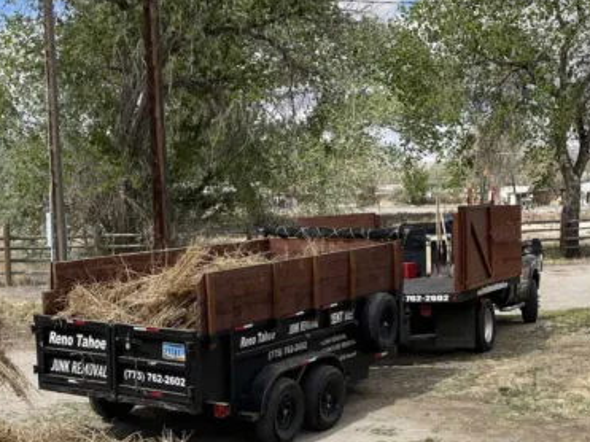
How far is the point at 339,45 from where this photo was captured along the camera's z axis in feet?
69.5

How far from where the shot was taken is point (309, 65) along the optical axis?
21.0 metres

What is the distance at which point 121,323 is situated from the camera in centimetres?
778

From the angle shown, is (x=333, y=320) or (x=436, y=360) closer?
(x=333, y=320)

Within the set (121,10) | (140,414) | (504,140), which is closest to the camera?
(140,414)

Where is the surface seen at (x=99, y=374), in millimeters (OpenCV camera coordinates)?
(-1770, 1388, 7817)

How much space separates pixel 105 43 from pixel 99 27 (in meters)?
0.38

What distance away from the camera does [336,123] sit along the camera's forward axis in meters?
22.8

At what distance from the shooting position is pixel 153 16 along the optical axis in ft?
49.6

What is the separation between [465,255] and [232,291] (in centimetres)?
495

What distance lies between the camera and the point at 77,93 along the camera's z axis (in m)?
21.1

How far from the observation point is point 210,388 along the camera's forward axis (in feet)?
24.6

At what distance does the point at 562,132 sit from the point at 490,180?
443 centimetres

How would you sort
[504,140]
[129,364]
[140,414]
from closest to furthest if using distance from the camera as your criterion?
1. [129,364]
2. [140,414]
3. [504,140]

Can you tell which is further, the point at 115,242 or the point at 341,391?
the point at 115,242

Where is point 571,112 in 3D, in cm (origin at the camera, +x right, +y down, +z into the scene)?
(786, -308, 2561)

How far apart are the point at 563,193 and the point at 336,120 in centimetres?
1010

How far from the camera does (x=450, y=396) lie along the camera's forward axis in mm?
9866

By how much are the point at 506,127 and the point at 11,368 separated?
2243cm

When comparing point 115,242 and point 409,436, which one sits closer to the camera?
point 409,436

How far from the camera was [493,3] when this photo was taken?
2663 cm

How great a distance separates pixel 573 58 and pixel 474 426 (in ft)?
67.8

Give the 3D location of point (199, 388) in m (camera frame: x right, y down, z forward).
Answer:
(-0.81, 1.41, 7.32)
